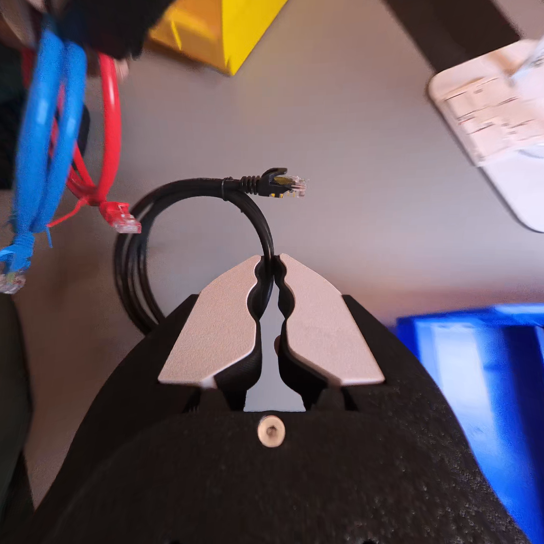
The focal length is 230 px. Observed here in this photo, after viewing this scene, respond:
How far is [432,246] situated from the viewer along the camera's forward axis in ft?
0.79

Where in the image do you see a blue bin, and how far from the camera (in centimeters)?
(482, 382), 21.3 centimeters

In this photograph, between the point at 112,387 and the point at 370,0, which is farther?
the point at 370,0

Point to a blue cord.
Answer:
[44,132]

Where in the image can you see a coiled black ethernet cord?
(188, 188)

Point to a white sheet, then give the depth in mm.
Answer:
(494, 129), 259 mm

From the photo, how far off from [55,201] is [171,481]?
13.8 cm

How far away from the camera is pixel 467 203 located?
250 millimetres

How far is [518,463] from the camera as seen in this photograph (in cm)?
19.9

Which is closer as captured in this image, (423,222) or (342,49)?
(423,222)

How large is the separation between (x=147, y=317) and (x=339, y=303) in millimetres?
128

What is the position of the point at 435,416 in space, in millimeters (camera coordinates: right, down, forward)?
(40, 35, 56)

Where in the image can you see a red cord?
(110,118)

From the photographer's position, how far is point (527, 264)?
23.6 cm

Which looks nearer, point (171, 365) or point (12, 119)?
point (171, 365)

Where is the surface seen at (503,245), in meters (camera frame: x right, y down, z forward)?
(0.244, -0.028, 0.240)

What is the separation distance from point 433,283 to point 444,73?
0.26 metres

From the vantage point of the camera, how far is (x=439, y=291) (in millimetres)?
232

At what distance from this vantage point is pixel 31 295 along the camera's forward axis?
0.767 ft

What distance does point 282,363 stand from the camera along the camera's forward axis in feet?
0.25

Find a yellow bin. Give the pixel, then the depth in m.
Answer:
[218, 32], 0.231 m

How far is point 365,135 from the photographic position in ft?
0.88
